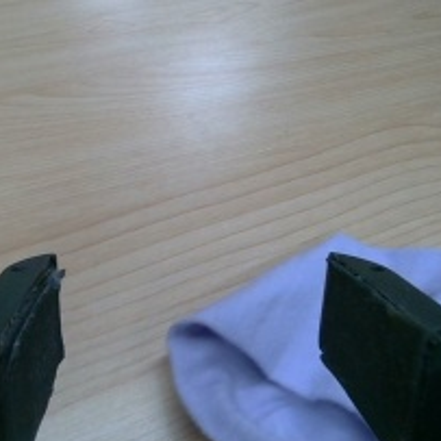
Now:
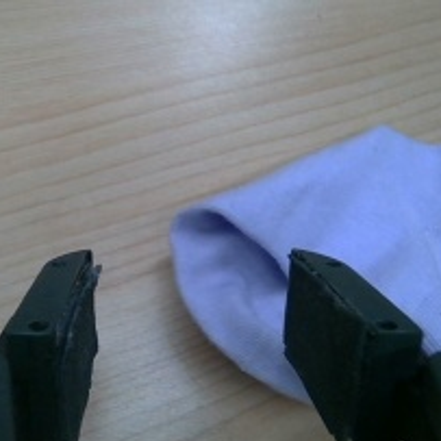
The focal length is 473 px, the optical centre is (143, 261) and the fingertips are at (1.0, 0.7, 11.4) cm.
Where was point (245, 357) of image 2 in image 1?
out of view
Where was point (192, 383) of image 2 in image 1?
out of view
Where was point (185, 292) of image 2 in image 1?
[180, 387]
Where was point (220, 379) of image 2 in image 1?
out of view
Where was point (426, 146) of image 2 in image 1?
[375, 249]
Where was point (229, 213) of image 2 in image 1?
[214, 325]
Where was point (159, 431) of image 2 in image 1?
out of view
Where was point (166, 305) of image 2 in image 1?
[165, 398]
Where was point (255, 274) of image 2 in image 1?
[239, 370]
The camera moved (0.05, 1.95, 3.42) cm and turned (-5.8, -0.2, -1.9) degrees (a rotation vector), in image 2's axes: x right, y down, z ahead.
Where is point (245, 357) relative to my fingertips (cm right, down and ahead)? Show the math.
In image 1: out of view, so can't triangulate
Estimated depth ≈ 10.0 cm
Right of the camera = (x - centre x) * depth / focal length = (245 - 143) * 10.0 / 473 = 2.2 cm
Down from the camera = (y - centre y) * depth / focal length = (357 - 261) * 10.0 / 473 = 2.0 cm
From the fingertips = (right, down, depth) - fingertips = (2.2, 2.0, 10.0) - (1.0, 0.7, 11.4) = (1.2, 1.3, -1.4) cm
Between the fingers? yes
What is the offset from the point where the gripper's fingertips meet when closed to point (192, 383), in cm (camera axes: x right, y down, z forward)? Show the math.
In image 1: out of view, so can't triangulate
Estimated depth ≈ 13.3 cm
Right of the camera = (x - centre x) * depth / focal length = (192 - 143) * 13.3 / 473 = 1.4 cm
Down from the camera = (y - centre y) * depth / focal length = (383 - 261) * 13.3 / 473 = 3.4 cm
From the fingertips = (right, down, depth) - fingertips = (1.4, 3.4, 13.3) - (1.0, 0.7, 11.4) = (0.4, 2.7, 1.9) cm
Between the fingers? no
